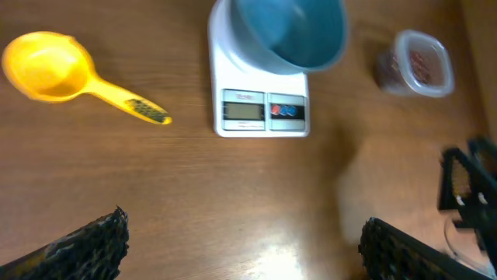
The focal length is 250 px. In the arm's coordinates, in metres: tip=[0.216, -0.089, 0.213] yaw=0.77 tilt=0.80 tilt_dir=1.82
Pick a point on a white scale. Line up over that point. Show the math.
White scale: at (259, 97)
Where the gripper would land: (159, 206)
Gap right in the picture ≈ 0.121 m
Gap up in the picture ≈ 0.148 m
Picture right, in the arm's axes = (cos(yaw), sin(yaw)) = (cos(0.77), sin(0.77)) = (0.718, 0.696)
Picture up, in the arm's axes = (-sin(yaw), cos(yaw)) = (-0.696, 0.718)
Move = gap right × picture right + gap up × picture up = 0.121 × (0.718, 0.696) + 0.148 × (-0.696, 0.718) = (-0.016, 0.190) m
Target = tip + move = (0.216, -0.089) + (-0.016, 0.190) = (0.200, 0.101) m
Distance to move = √((-0.016)² + 0.190²) = 0.191 m
Lined up already (within 0.02 m)? 0.191 ≥ 0.02, so no
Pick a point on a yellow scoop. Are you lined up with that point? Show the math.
Yellow scoop: at (47, 62)
Where the gripper would land: (159, 206)
Gap right in the picture ≈ -0.122 m
Gap up in the picture ≈ 0.142 m
Picture right, in the arm's axes = (cos(yaw), sin(yaw)) = (cos(0.77), sin(0.77)) = (0.718, 0.696)
Picture up, in the arm's axes = (-sin(yaw), cos(yaw)) = (-0.696, 0.718)
Move = gap right × picture right + gap up × picture up = -0.122 × (0.718, 0.696) + 0.142 × (-0.696, 0.718) = (-0.186, 0.017) m
Target = tip + move = (0.216, -0.089) + (-0.186, 0.017) = (0.030, -0.072) m
Distance to move = √((-0.186)² + 0.017²) = 0.187 m
Lined up (within 0.02 m)? 0.187 ≥ 0.02, so no
